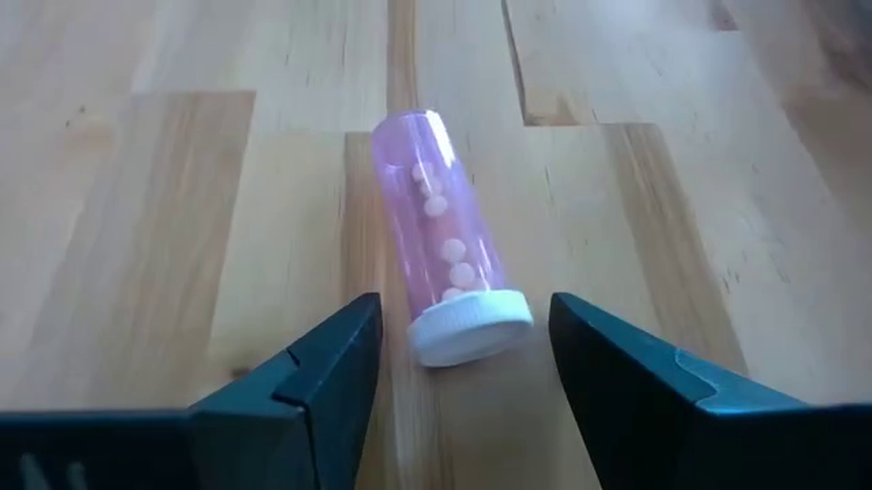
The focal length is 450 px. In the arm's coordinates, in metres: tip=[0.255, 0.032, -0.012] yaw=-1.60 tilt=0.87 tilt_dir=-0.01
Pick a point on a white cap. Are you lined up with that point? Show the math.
White cap: at (470, 324)
Where the gripper would land, going straight down: (478, 323)
Gap right in the image ≈ -0.002 m
Gap up in the image ≈ -0.006 m
Image right, in the arm's axes = (cos(yaw), sin(yaw)) = (cos(-1.60), sin(-1.60)) = (-0.029, -1.000)
Image up, in the arm's axes = (-sin(yaw), cos(yaw)) = (1.000, -0.029)
Move = gap right · image right + gap up · image up = -0.002 · (-0.029, -1.000) + (-0.006) · (1.000, -0.029) = (-0.006, 0.002) m
Goal = tip + move = (0.255, 0.032) + (-0.006, 0.002) = (0.249, 0.034) m
Length of the move = √((-0.006)² + 0.002²) = 0.006 m
Lined up (within 0.02 m)? 0.006 < 0.02, so yes
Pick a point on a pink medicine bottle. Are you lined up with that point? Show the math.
Pink medicine bottle: at (436, 204)
Where the gripper would land, going straight down: (478, 323)
Gap right in the image ≈ -0.010 m
Gap up in the image ≈ 0.030 m
Image right, in the arm's axes = (cos(yaw), sin(yaw)) = (cos(-1.60), sin(-1.60)) = (-0.029, -1.000)
Image up, in the arm's axes = (-sin(yaw), cos(yaw)) = (1.000, -0.029)
Move = gap right · image right + gap up · image up = -0.010 · (-0.029, -1.000) + 0.030 · (1.000, -0.029) = (0.030, 0.009) m
Goal = tip + move = (0.255, 0.032) + (0.030, 0.009) = (0.285, 0.041) m
Length of the move = √(0.030² + 0.009²) = 0.031 m
Lined up (within 0.02 m)? 0.031 ≥ 0.02, so no
